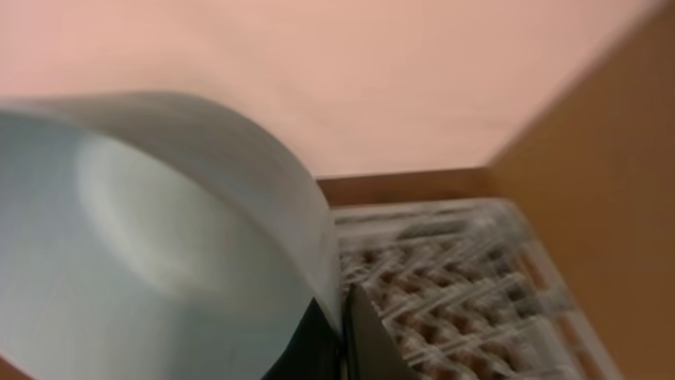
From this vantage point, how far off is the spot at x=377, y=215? The depth is 41.6 centimetres.
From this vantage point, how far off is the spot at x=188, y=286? The depth is 14.0 centimetres.
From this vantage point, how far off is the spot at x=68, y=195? The depth is 11.8 centimetres.
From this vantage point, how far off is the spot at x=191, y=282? The depth is 14.0 centimetres.
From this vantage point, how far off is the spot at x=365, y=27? The depth is 34.2 centimetres.
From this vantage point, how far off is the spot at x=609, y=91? The depth is 48.6 centimetres.
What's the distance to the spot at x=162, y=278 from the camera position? Maybe 13.9 centimetres.
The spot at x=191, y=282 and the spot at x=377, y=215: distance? Approximately 29.6 centimetres.
